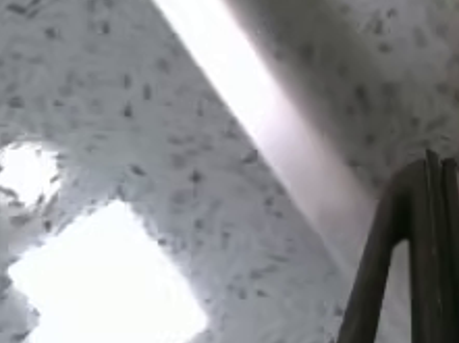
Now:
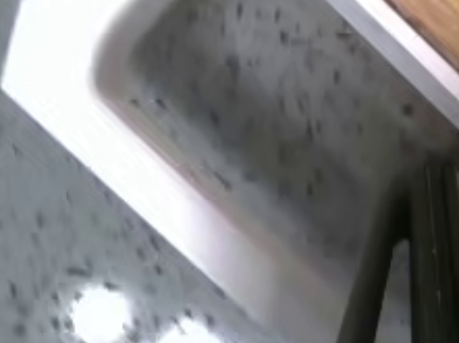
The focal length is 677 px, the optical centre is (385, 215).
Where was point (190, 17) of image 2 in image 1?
out of view
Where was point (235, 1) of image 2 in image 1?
out of view
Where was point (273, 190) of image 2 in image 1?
out of view
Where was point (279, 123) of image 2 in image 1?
out of view
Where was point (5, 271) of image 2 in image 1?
out of view
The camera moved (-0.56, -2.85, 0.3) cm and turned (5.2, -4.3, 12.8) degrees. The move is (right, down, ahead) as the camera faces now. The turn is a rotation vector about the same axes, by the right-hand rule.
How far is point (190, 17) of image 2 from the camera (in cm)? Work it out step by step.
Same point in image 1: out of view, so can't triangulate
Estimated depth ≈ 15.8 cm
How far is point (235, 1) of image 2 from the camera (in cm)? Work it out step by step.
Same point in image 1: out of view, so can't triangulate
Estimated depth ≈ 15.9 cm
